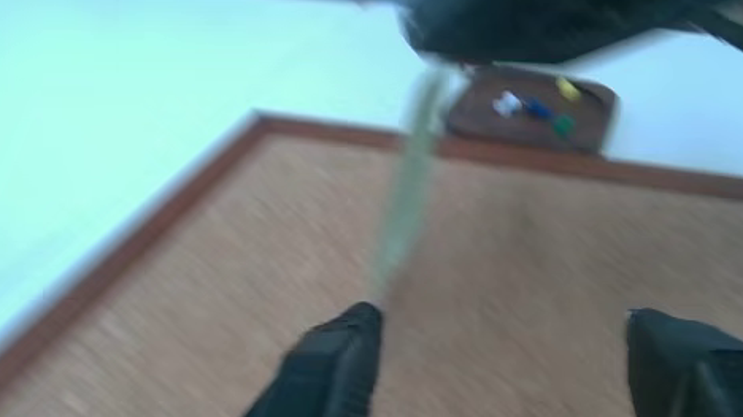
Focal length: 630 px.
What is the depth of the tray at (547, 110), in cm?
34.8
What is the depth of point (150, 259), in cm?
23.7
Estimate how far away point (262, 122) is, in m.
0.321
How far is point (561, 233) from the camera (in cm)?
25.3
